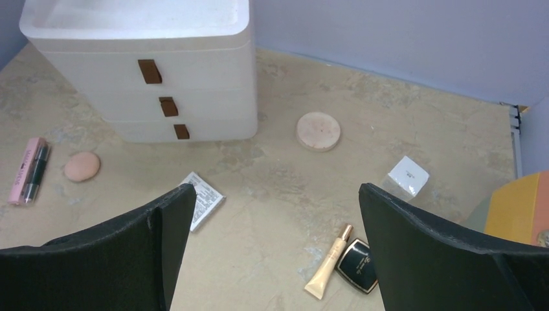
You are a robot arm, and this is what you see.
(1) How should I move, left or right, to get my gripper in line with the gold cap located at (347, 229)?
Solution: right
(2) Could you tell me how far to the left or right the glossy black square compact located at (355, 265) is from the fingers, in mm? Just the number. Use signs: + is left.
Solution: -121
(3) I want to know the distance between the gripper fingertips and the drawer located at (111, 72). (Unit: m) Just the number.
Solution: 0.346
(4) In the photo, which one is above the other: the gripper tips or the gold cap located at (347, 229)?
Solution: the gripper tips
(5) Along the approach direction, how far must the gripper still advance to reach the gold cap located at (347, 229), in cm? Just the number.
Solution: 12.3
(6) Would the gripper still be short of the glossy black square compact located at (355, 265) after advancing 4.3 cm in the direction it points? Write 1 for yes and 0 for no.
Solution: 1
